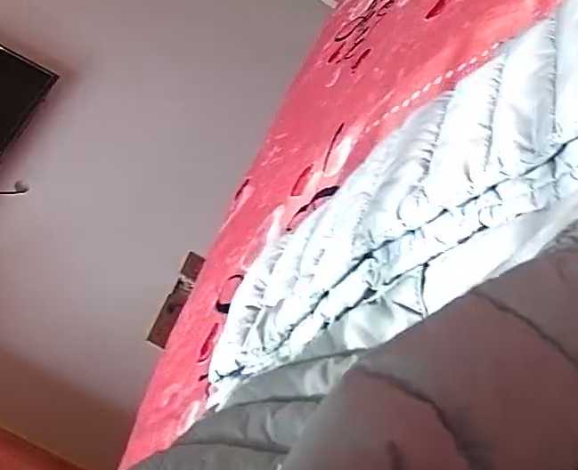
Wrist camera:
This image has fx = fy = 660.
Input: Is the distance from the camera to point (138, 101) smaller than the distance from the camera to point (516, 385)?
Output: no
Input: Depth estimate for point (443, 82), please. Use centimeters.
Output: 59.6 centimetres
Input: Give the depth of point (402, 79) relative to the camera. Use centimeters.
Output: 69.5 centimetres
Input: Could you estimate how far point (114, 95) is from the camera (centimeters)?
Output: 204.5 centimetres
